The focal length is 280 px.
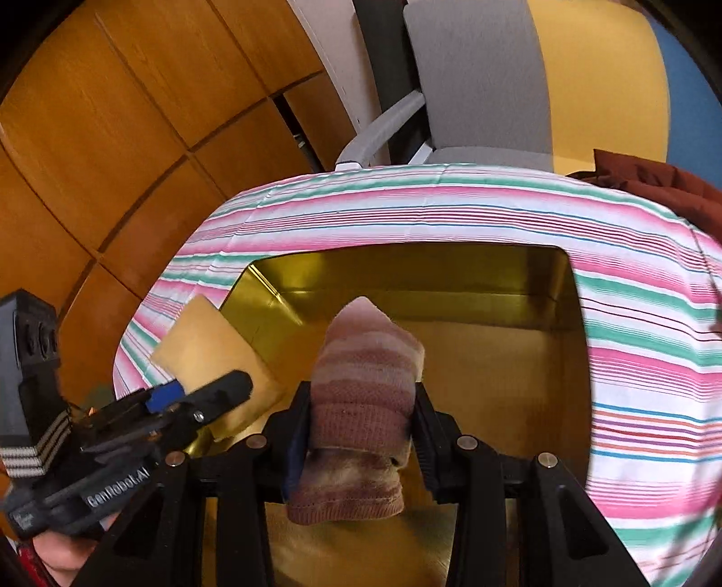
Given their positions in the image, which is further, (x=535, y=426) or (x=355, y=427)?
(x=535, y=426)

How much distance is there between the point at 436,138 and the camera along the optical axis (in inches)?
28.01

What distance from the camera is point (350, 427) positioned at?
9.3cm

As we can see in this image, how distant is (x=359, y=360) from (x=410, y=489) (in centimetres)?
10.1

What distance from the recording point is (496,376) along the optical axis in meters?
0.16

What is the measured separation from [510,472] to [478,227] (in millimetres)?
224

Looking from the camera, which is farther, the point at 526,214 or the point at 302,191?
the point at 302,191

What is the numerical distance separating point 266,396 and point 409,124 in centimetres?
94.9

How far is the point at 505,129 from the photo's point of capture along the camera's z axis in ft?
1.85

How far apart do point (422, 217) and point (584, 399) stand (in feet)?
0.76

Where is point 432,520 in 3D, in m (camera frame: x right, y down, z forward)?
(0.043, 0.121, 0.127)

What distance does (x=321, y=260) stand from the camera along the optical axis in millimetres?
227

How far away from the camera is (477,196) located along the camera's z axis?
0.845ft

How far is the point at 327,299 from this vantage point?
25.6 cm

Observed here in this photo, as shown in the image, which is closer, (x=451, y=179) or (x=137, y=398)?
(x=137, y=398)

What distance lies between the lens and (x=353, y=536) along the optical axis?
0.447 ft

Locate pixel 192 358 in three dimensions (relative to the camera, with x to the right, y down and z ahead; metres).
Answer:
(-0.099, 0.025, 0.142)

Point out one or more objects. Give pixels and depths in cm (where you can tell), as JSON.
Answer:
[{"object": "tin", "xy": [451, 280], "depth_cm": 19.6}, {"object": "rolled pink striped sock", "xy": [366, 384], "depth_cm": 9.9}, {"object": "grey chair", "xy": [474, 81]}]
